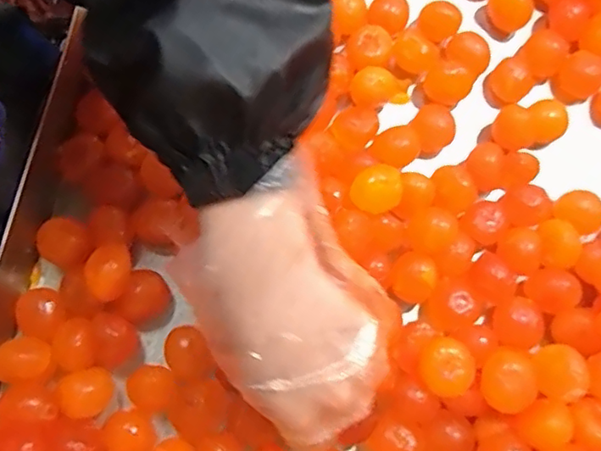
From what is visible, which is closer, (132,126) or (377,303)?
(132,126)

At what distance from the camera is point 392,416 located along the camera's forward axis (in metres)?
0.343

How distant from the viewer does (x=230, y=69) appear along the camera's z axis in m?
0.225

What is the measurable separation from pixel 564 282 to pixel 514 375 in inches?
3.06

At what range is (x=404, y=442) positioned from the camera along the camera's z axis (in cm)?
33.1

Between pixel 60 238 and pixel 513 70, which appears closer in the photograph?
pixel 60 238

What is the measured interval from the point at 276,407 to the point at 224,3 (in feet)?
0.598

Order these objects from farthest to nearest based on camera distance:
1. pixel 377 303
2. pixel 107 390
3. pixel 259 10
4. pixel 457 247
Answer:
1. pixel 457 247
2. pixel 107 390
3. pixel 377 303
4. pixel 259 10

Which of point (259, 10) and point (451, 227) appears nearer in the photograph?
point (259, 10)

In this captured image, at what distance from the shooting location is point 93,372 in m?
0.327

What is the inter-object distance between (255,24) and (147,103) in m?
0.056

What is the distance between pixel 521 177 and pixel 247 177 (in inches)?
8.69

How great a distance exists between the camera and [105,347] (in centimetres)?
33.6

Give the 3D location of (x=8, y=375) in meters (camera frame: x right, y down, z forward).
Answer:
(-0.168, 0.087, 0.319)

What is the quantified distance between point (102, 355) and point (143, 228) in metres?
0.080

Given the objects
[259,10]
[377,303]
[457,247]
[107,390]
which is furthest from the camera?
[457,247]

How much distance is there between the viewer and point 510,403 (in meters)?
0.323

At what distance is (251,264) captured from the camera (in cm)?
25.1

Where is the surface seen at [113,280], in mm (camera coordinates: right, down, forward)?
(-107, 31, 319)

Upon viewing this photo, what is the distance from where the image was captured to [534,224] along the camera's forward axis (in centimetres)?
37.7

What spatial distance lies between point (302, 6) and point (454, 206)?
18.3 centimetres

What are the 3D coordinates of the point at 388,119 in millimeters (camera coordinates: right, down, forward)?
(63, -77, 414)

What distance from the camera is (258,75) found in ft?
0.748
